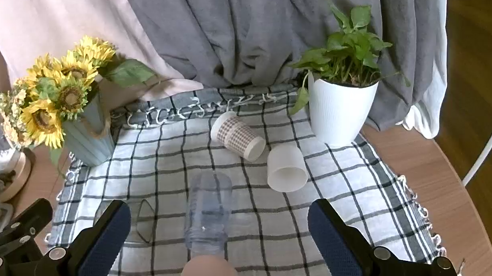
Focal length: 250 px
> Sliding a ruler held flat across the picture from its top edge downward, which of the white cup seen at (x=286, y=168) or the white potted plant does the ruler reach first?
the white potted plant
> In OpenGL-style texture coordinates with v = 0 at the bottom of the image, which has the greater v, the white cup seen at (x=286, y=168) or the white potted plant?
the white potted plant
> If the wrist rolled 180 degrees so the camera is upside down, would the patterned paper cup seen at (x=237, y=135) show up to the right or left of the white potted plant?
right
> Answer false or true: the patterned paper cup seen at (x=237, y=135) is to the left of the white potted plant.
true
